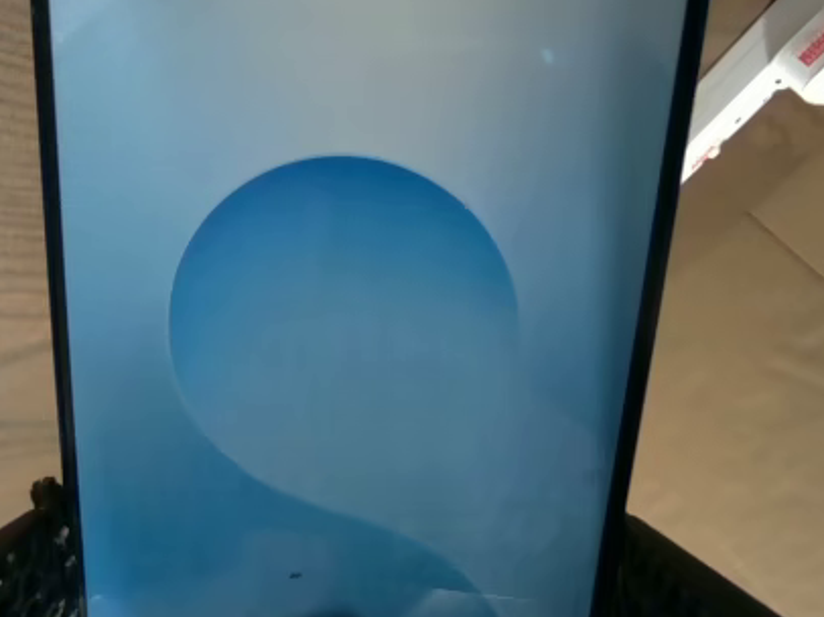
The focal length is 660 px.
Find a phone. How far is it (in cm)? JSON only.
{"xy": [364, 130], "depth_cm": 6.9}
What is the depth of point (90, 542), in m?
0.086
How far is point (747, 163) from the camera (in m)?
0.601
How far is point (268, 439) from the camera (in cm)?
8.1
